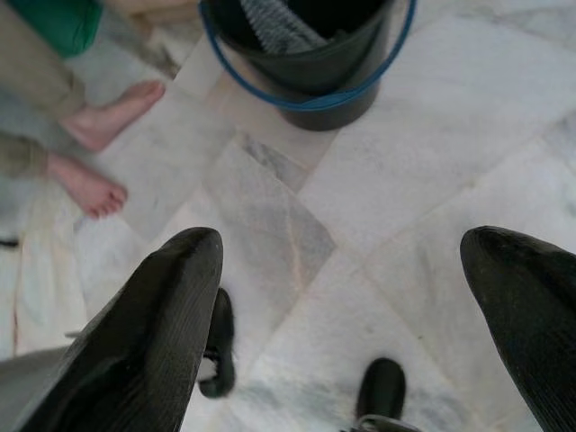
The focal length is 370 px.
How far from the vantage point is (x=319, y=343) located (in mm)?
646

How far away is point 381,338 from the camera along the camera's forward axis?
2.053 feet

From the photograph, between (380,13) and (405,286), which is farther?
(405,286)

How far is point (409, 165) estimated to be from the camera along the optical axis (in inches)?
26.70

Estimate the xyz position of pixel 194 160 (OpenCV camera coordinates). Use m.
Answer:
(-0.198, -0.110, 0.792)

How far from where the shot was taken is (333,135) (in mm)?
722

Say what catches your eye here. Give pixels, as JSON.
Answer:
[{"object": "bin", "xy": [315, 63]}]

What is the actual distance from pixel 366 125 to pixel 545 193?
332mm

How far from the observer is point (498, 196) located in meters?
0.638

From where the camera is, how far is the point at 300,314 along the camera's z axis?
0.664 m

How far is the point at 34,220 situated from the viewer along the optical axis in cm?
87.2

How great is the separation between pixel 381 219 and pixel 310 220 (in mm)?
132

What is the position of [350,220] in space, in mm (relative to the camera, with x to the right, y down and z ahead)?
(119, 18, 680)

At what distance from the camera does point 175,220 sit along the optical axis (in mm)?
772

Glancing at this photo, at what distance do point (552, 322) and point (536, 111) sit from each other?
742mm

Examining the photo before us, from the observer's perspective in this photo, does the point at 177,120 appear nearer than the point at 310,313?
No

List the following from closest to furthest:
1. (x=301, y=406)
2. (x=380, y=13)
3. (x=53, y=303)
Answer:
(x=380, y=13), (x=301, y=406), (x=53, y=303)

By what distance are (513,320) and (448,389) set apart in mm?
614
